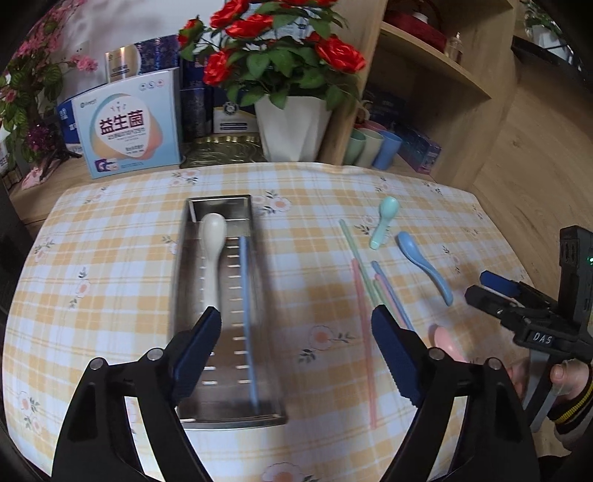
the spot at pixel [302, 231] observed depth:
34.7 cm
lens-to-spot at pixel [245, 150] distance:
55.3 cm
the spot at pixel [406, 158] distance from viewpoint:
69.8 cm
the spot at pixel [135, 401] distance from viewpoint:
14.8 cm
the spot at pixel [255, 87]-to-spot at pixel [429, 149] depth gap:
26.6 cm
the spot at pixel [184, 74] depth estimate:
43.0 cm
